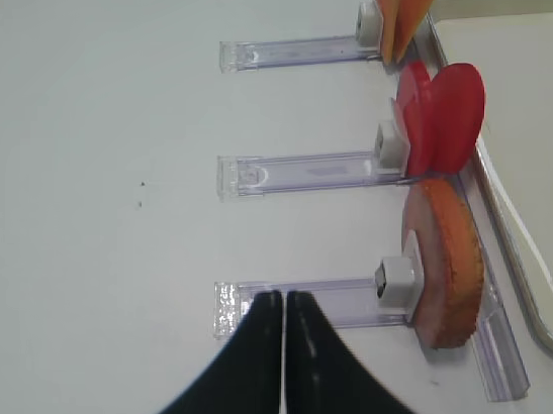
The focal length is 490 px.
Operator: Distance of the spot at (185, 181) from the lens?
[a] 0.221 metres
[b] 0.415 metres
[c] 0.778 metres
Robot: b
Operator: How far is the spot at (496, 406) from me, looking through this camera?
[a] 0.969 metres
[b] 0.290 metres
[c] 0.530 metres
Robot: b
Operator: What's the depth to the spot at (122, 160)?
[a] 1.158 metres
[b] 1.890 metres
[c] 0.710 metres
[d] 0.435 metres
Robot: d
